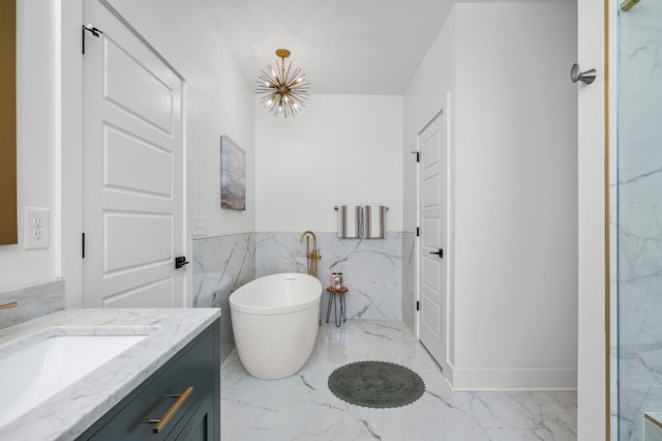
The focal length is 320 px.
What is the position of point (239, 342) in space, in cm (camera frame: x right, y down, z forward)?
(-64, 84, 222)

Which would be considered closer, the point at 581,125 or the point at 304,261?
the point at 581,125

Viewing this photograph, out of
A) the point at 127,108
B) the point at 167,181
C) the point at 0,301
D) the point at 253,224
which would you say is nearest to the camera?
the point at 0,301

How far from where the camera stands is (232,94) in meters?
2.89

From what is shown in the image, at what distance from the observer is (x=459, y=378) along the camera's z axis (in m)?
2.15

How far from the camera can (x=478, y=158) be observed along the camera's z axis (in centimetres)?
217

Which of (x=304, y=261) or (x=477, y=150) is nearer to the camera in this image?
(x=477, y=150)

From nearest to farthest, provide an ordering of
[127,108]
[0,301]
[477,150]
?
[0,301] → [127,108] → [477,150]

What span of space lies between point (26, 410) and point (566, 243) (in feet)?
8.89

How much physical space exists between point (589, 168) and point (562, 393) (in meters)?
1.76

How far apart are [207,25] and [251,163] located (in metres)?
1.49

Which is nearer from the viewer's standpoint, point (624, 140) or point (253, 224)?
point (624, 140)

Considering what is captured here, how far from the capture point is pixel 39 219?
0.99 metres

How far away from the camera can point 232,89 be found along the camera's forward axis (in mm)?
2889

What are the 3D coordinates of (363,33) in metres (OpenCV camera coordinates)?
(0.26, -1.48, 2.53)

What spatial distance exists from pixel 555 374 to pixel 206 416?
2299 millimetres

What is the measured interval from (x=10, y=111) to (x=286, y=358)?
1932mm

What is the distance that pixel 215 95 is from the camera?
2504 millimetres

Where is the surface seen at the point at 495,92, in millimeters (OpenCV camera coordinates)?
(1114, -862, 2154)

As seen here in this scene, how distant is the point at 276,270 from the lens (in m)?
3.72

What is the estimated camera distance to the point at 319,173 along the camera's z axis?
12.3ft

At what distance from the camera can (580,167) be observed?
4.01 ft

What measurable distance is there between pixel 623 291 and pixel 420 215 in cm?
207
